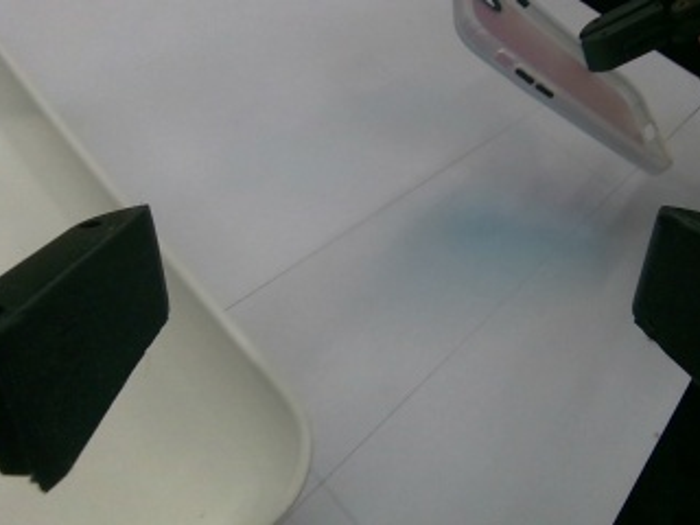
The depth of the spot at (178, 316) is 18.3 cm.
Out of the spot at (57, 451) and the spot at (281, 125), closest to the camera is the spot at (57, 451).
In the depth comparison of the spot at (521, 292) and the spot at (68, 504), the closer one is the spot at (68, 504).
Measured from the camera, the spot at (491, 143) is 35.7 cm away.
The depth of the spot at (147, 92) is 31.0 cm.
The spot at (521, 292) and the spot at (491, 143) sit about 13.0 cm from each other.
